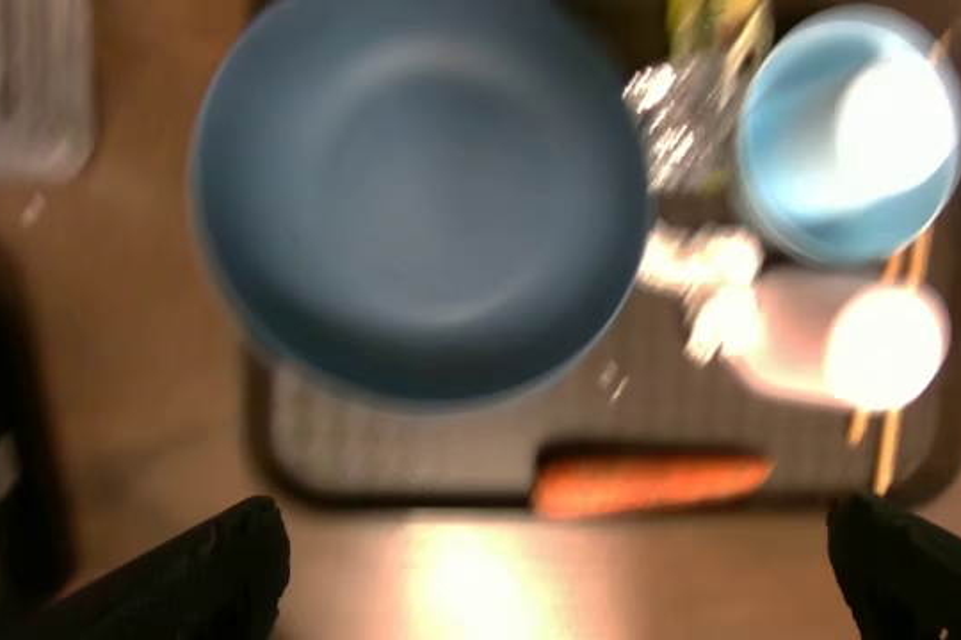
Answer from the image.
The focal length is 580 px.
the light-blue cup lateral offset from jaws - right: 142 mm
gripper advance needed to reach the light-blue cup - 213 mm
